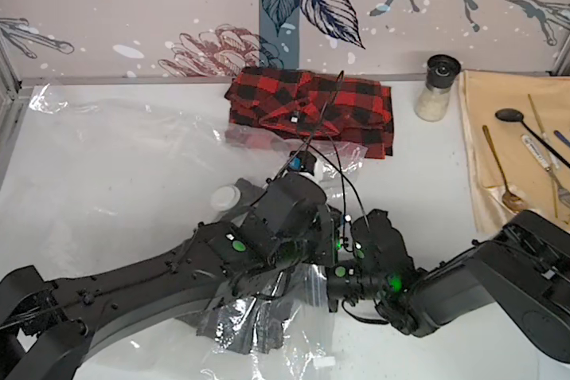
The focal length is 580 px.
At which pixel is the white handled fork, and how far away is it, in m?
(536, 150), 1.094 m
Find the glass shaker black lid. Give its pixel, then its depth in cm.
(435, 99), 113.7 cm
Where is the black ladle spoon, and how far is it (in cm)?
(509, 115), 116.3 cm
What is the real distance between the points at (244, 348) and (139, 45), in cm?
68.5
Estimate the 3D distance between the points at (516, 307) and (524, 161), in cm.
62.3
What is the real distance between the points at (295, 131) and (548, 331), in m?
0.67
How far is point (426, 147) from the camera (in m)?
1.12
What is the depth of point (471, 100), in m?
1.19
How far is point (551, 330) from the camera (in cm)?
51.2
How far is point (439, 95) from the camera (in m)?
1.12
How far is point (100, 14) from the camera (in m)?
1.18
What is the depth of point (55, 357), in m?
0.43
